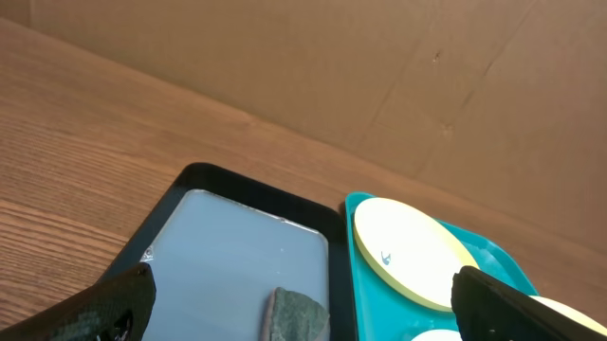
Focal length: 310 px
Q: How far does pixel (147, 42) lie from the point of view of this shot in inches? Just the number.
A: 22.0
Q: How far does pixel (396, 31) lie from the point of view of this shot in inches? Just the number.
A: 21.1
Q: How far does pixel (119, 93) lie from the point of view of this shot in inches? Just the number.
A: 18.8
Q: How far does pixel (229, 39) lie from the point of view of this shot in inches? Just the number.
A: 21.8
Q: How far does pixel (31, 175) lie from the point of view of this shot in inches? Just the number.
A: 11.4
Q: How far does pixel (579, 129) lie from the point of view of this shot in inches? Just the number.
A: 23.9
Q: What distance is pixel (224, 82) from the camera at in inches? Just the number.
A: 23.2
Q: Measure how far pixel (147, 42) and pixel (229, 39) are from each other. [inches] Just the number.
A: 6.0
